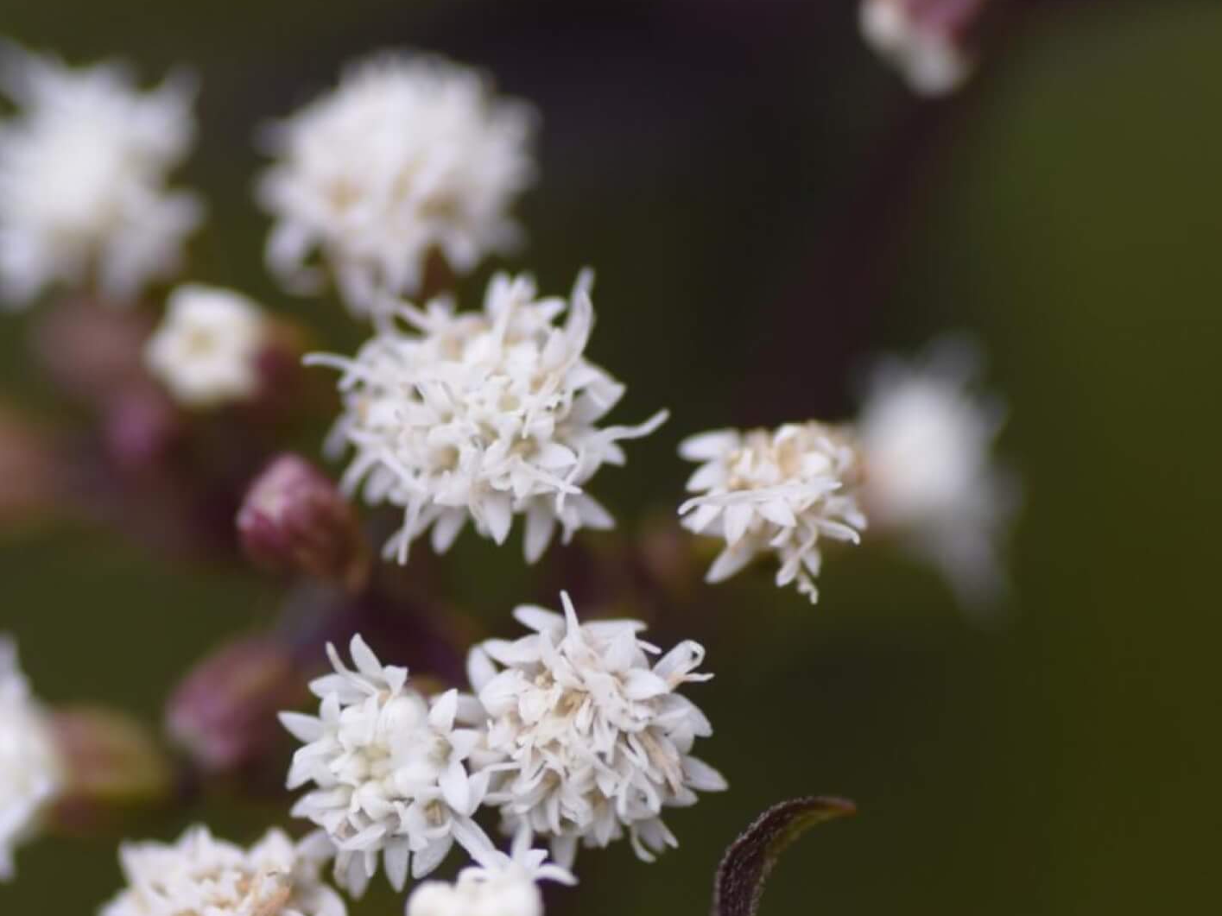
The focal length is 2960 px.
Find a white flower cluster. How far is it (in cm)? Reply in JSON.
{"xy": [505, 749], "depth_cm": 7.4}
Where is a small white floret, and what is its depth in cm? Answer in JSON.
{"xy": [482, 418], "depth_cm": 7.6}
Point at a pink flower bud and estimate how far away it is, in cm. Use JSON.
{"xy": [301, 524], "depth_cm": 8.1}
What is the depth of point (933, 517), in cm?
9.8
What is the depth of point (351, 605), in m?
0.084
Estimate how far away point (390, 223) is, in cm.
8.7
